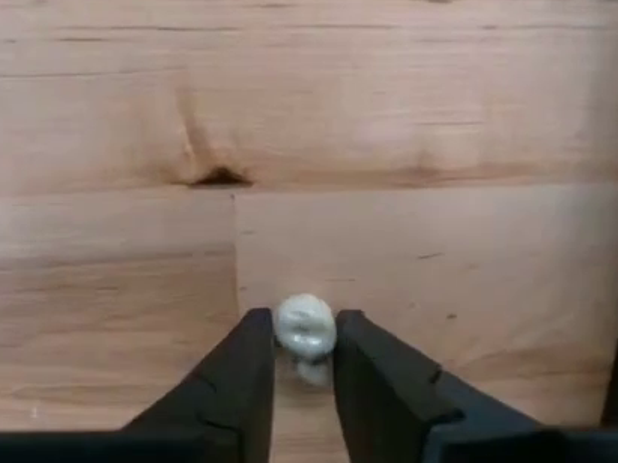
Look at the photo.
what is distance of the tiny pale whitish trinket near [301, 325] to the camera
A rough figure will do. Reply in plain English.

99 mm or so.

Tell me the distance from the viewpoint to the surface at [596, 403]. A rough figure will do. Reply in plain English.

Depth: 117 mm.

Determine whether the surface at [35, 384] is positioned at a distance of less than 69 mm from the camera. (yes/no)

No.

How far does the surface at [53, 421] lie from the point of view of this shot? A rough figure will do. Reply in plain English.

It's about 99 mm away.

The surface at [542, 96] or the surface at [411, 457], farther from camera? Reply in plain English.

Probably the surface at [542, 96].

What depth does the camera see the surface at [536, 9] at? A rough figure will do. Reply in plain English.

Estimated at 89 mm.

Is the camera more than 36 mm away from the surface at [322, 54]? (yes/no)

Yes.

